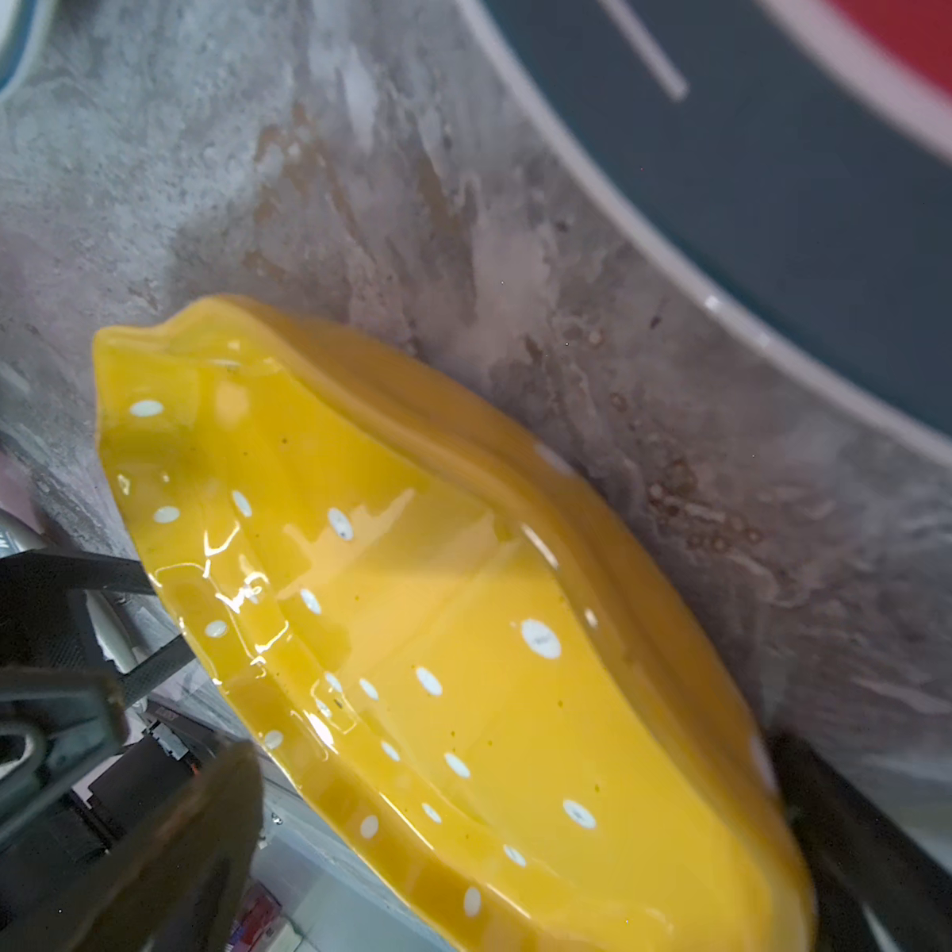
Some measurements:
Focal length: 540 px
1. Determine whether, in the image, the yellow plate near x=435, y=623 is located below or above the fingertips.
Above.
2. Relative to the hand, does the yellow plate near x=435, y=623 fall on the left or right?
Left.
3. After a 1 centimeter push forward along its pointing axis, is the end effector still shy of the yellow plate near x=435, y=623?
Yes.
